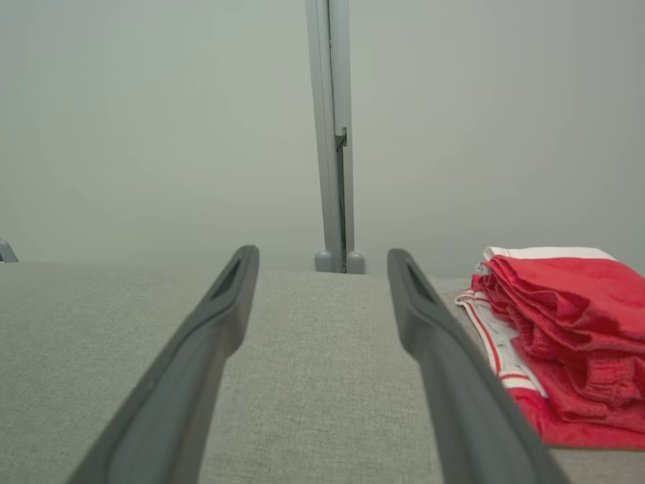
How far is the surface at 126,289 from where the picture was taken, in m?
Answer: 0.424 meters.
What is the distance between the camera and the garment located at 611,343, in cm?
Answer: 18.8 centimeters.
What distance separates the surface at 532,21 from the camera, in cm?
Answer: 46.8 centimeters.
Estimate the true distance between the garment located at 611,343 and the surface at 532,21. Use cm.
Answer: 50.1 centimeters.
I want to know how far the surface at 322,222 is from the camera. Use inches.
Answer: 27.5 inches.
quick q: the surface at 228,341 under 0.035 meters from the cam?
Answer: No.
